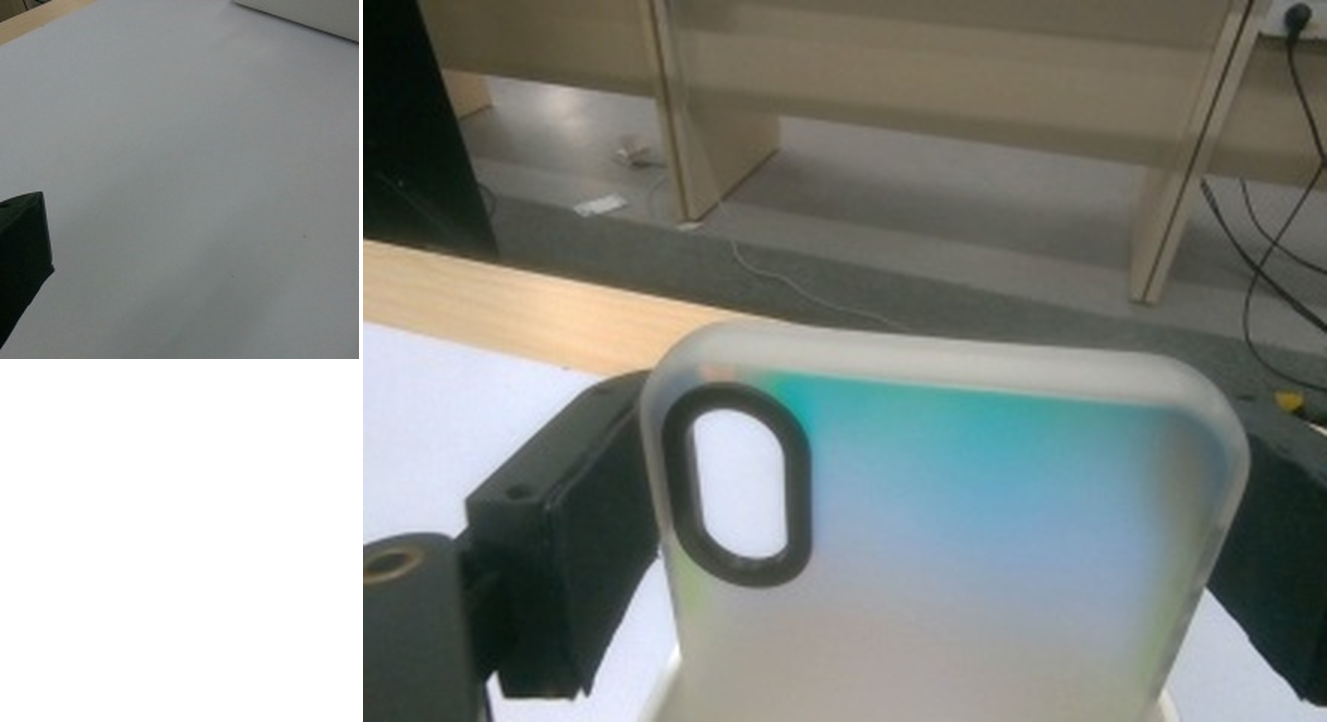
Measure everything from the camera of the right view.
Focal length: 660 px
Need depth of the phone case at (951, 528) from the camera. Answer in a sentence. Seen from the camera, the phone case at (951, 528) lies at a depth of 0.08 m.
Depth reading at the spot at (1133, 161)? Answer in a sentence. The estimated depth of the spot at (1133, 161) from the camera is 1.36 m.
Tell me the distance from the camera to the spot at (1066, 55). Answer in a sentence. Looking through the camera, the spot at (1066, 55) is about 1.28 m away.
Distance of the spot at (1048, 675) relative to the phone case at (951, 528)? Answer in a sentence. The distance of the phone case at (951, 528) from the spot at (1048, 675) is about 0.03 m.
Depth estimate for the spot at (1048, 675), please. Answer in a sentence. Relative to the camera, the spot at (1048, 675) sits at a depth of 0.09 m.
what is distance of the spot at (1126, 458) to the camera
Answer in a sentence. The spot at (1126, 458) appears at a camera distance of 0.07 m.
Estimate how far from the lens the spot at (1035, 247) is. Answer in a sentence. The camera sees the spot at (1035, 247) at a depth of 1.70 m.
